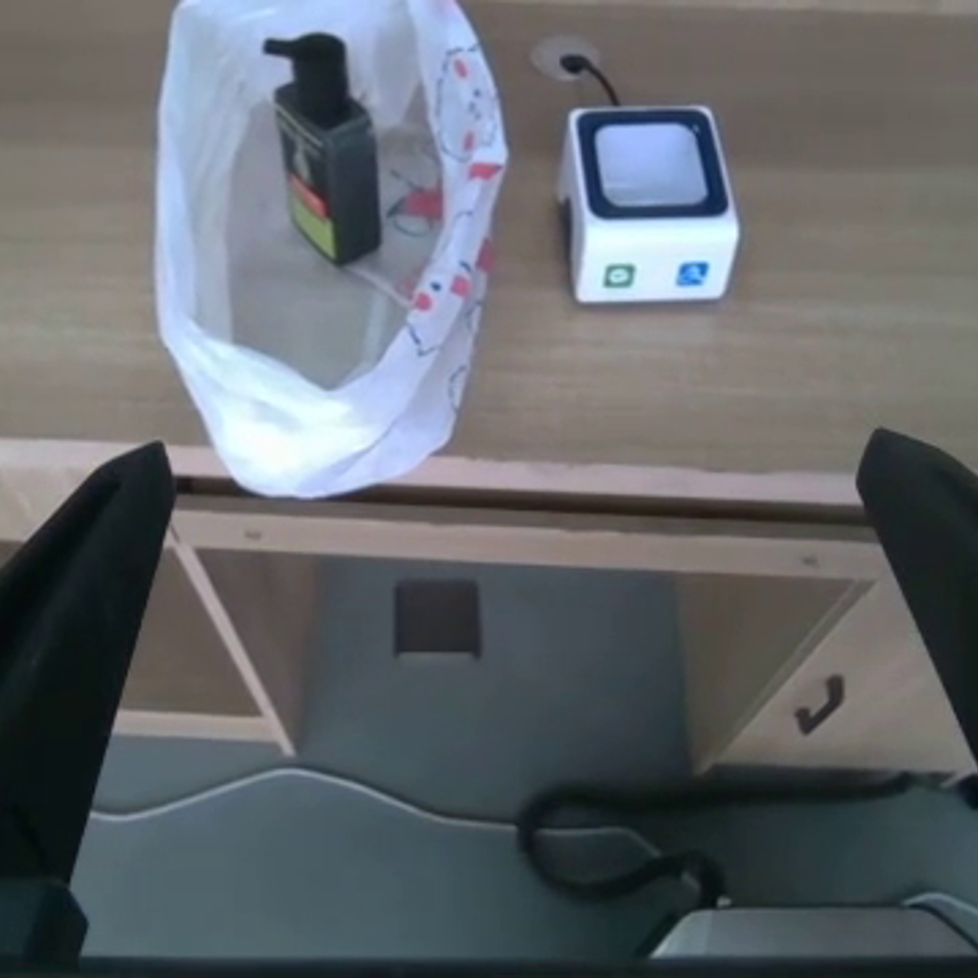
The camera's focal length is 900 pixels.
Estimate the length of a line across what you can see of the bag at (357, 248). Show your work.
Physical size: about 17.5 cm
Edge pixels: (156, 248), (487, 248)
Size in pixels = 487 - 156 = 331 px
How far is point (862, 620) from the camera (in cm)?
68.7
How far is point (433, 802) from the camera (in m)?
1.089
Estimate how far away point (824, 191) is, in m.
0.616
